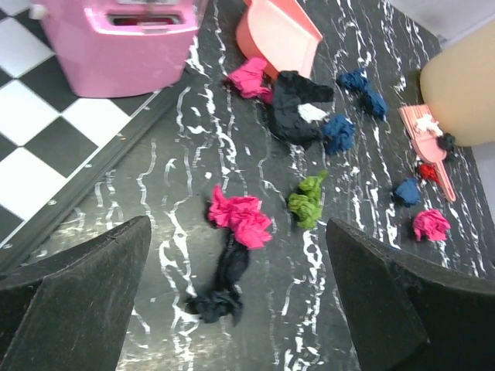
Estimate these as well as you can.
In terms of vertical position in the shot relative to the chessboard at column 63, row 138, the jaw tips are further down.
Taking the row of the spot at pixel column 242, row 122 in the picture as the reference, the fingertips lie below it.
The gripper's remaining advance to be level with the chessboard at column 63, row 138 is 8.3 centimeters.
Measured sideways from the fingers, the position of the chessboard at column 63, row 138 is 12.7 centimeters to the left.
